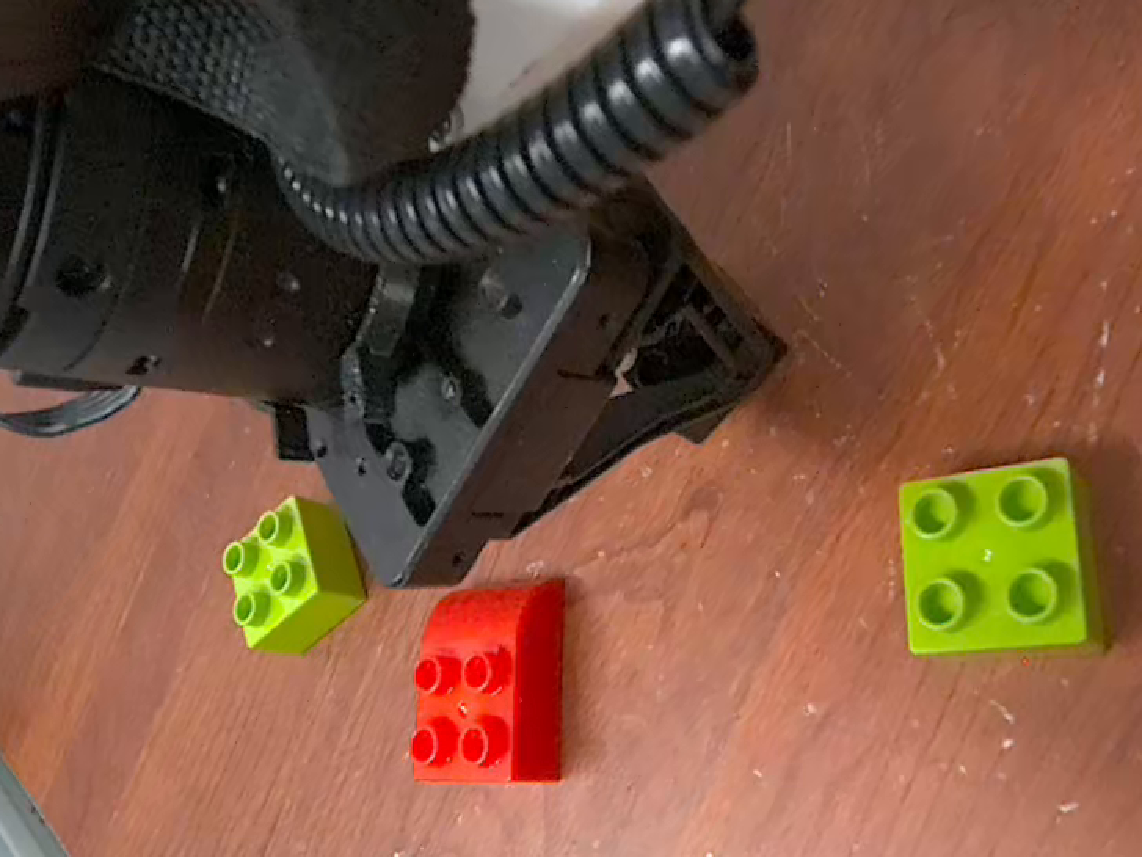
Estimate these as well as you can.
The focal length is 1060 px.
Would the lime green studded brick at (996, 567) go between two walls 0.7 in apart? (yes/no)
Answer: no
